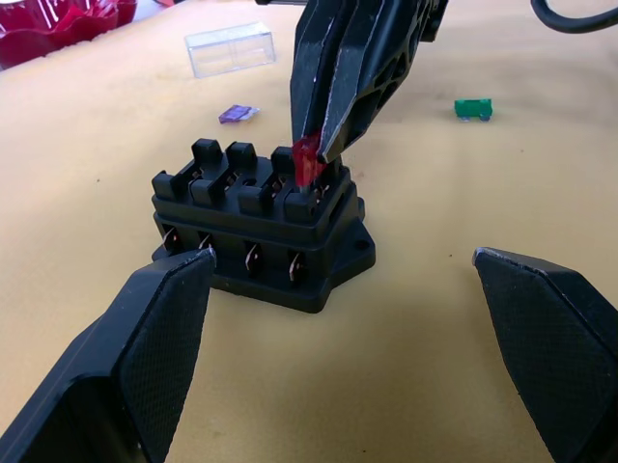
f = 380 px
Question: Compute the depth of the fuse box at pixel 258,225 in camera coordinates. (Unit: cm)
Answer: Estimated at 11.8 cm.

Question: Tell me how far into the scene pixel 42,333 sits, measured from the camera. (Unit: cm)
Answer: I'd estimate 12.4 cm.

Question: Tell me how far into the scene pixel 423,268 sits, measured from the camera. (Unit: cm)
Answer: 12.7 cm or so.

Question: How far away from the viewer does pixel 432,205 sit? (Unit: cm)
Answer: Roughly 15.1 cm.

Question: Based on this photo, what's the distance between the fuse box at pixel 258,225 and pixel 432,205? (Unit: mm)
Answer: Close to 73 mm.

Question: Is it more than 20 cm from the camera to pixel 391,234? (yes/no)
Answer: no

